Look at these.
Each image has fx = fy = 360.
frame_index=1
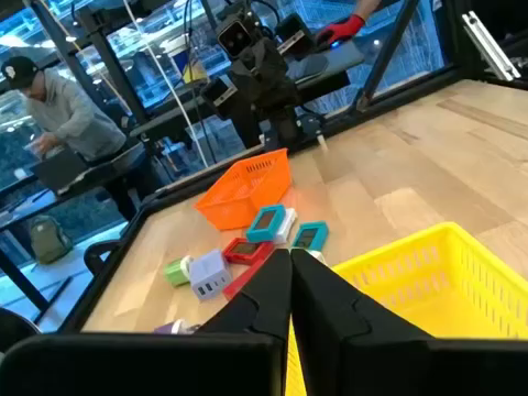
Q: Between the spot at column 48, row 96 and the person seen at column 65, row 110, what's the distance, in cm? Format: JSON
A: {"answer_cm": 11.8}
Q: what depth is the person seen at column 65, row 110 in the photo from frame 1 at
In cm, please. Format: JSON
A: {"answer_cm": 205.7}
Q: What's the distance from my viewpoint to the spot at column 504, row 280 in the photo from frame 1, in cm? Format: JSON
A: {"answer_cm": 21.3}
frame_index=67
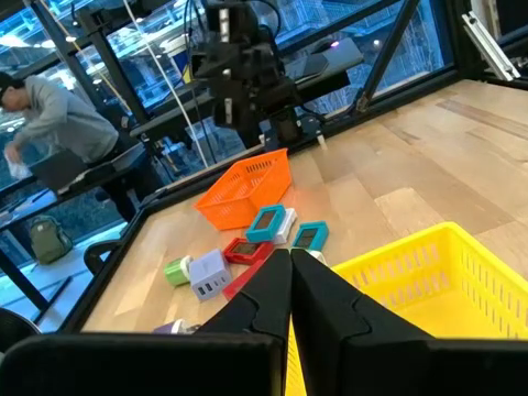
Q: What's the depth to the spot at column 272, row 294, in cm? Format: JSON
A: {"answer_cm": 7.4}
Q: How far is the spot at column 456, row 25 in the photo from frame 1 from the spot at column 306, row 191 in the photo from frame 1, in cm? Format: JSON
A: {"answer_cm": 43.7}
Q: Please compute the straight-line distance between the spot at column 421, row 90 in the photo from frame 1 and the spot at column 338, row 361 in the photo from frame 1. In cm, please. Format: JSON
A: {"answer_cm": 75.5}
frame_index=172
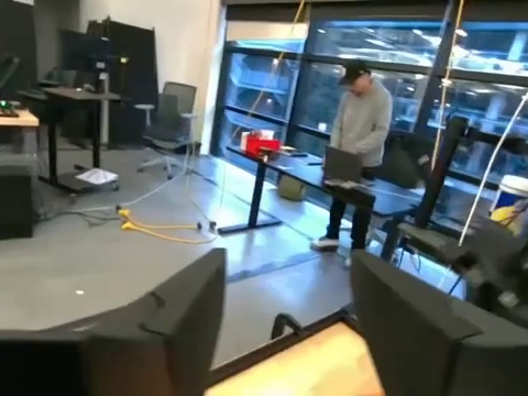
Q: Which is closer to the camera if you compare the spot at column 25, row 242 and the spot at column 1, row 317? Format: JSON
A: {"answer": "spot at column 1, row 317"}
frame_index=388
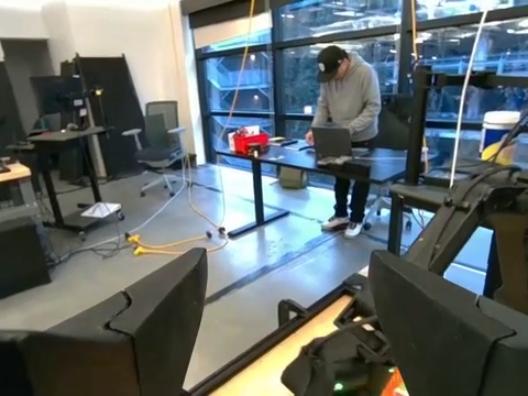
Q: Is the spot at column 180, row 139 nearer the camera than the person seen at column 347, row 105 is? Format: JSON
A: {"answer": false}
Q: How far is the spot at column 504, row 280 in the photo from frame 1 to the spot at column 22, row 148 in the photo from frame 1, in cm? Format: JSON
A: {"answer_cm": 435.4}
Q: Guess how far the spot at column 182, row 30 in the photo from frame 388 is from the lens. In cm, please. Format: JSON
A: {"answer_cm": 509.5}
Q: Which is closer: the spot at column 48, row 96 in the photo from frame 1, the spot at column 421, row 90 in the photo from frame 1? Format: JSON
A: {"answer": "spot at column 421, row 90 in the photo from frame 1"}
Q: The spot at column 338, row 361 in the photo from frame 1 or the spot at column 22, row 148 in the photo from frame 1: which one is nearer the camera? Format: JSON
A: {"answer": "spot at column 338, row 361 in the photo from frame 1"}
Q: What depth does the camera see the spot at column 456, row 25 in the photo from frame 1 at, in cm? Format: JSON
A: {"answer_cm": 66.6}
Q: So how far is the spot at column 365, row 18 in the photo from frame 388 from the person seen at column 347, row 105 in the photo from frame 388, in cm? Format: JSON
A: {"answer_cm": 157.0}
